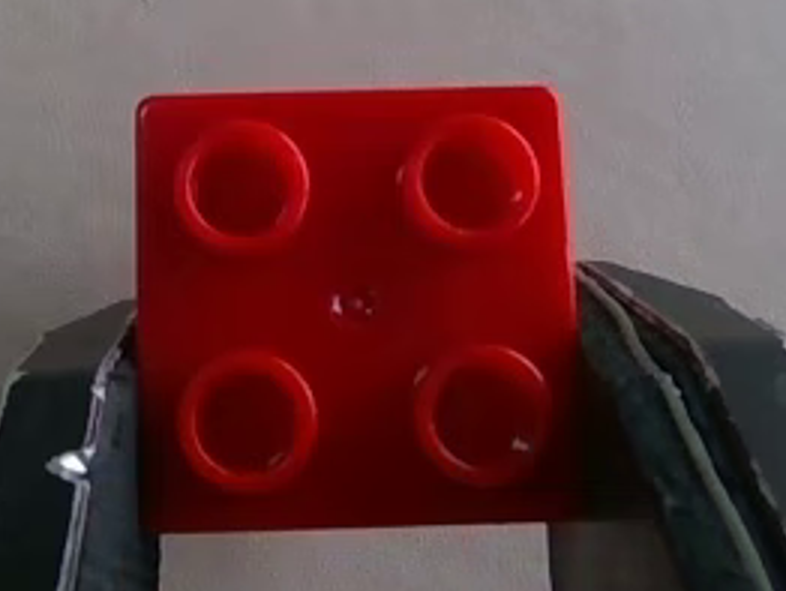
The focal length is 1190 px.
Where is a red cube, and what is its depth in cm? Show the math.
Position in the image: (361, 355)
Endpoints: (138, 315), (573, 301)
Apparent size = sqrt((573 - 138)^2 + (315 - 301)^2) = 435 px
Real size ≈ 3.1 cm
Distance = focal length * real size / apparent size = 1190 * 3.1 / 435 = 8.5 cm
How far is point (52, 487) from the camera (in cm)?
6.8
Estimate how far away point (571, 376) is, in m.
0.082
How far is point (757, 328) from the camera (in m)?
0.076
